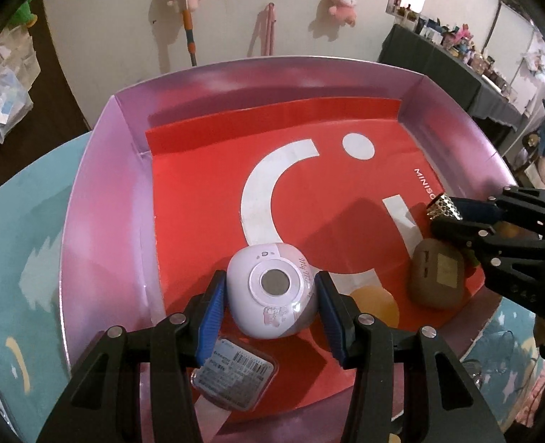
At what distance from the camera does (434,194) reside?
16.6cm

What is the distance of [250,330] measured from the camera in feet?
0.310

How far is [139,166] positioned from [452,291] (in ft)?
0.828

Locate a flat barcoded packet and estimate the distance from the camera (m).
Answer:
[233,373], 0.081 m

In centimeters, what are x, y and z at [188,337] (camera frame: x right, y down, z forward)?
(-3.0, 4.2, 6.8)

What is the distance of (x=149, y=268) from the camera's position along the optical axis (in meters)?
0.122

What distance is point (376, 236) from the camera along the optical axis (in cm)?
14.6

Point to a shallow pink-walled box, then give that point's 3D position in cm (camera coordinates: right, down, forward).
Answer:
(105, 214), at (-9.0, -0.4, 9.4)

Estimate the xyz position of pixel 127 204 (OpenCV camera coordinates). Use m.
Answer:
(-0.094, -0.011, 0.121)

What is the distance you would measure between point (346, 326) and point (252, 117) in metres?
0.159

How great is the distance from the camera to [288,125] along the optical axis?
18.1 centimetres

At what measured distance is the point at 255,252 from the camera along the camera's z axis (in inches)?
4.29

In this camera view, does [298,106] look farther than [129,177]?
Yes

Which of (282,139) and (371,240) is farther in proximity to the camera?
(282,139)

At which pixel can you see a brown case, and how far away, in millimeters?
(437, 273), 114 millimeters

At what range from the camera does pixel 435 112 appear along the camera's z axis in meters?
0.175

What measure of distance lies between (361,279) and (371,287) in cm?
2.1

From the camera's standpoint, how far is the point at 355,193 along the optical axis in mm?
161

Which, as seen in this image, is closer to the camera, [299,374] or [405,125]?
[299,374]

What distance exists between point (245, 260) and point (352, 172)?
11.7 centimetres

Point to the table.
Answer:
(30,242)
